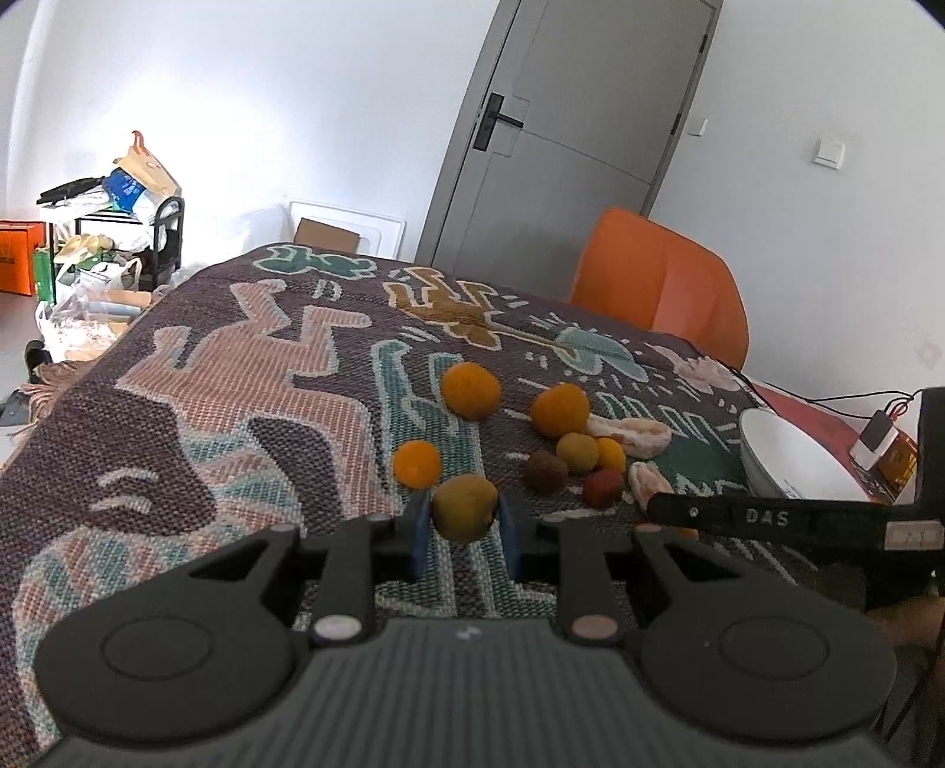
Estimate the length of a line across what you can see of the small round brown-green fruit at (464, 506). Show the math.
Real size: about 2.3 cm
Edge pixels: (464, 474), (464, 544)
Size in pixels = 544 - 474 = 70 px
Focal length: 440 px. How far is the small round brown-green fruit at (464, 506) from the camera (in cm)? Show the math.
Depth = focal length * real size / size in pixels = 440 * 2.3 / 70 = 14.5 cm
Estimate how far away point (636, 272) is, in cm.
80.8
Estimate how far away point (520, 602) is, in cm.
17.8
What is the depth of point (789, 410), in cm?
58.6
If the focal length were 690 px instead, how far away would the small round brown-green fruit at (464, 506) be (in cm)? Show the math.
Depth = focal length * real size / size in pixels = 690 * 2.3 / 70 = 22.7 cm
